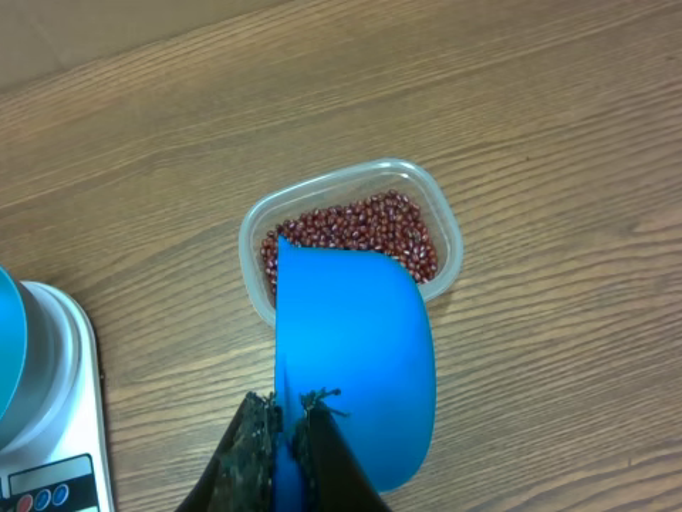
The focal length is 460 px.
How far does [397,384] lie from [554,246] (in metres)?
0.368

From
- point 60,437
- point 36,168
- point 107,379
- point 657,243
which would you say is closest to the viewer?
point 60,437

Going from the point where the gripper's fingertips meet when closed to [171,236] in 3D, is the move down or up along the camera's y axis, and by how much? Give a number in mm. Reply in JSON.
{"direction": "up", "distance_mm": 53}

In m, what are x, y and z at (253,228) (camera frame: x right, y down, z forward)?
(-0.068, -0.022, 0.352)

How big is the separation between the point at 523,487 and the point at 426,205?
0.220 metres

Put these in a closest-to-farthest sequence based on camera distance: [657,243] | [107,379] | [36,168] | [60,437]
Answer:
1. [60,437]
2. [107,379]
3. [657,243]
4. [36,168]

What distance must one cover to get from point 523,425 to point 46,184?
0.495 metres

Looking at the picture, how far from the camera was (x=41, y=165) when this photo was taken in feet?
1.494

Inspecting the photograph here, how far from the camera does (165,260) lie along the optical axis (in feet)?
1.367

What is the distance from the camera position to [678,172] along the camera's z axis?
1.437 ft

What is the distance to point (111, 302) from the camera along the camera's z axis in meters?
0.403

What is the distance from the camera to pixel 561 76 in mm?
479

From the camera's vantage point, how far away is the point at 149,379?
0.380 meters

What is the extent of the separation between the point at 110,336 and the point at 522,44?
49.9cm

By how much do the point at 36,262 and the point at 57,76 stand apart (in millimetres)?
229

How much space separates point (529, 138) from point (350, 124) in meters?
0.171

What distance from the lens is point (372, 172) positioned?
369 millimetres

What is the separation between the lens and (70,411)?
1.145ft

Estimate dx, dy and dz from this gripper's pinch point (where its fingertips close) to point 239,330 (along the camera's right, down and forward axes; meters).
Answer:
(-0.079, 0.030, 0.299)

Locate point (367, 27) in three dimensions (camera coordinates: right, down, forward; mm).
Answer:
(28, -251, 508)

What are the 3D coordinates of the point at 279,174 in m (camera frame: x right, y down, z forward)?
(-0.061, -0.080, 0.446)

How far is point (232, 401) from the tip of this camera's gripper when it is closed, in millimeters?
302

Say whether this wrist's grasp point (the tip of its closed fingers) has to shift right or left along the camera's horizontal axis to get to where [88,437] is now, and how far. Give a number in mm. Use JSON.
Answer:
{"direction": "left", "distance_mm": 189}

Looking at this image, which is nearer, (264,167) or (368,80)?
(264,167)

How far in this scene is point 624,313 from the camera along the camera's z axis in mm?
394

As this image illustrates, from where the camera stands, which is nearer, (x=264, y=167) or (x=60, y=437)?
(x=60, y=437)
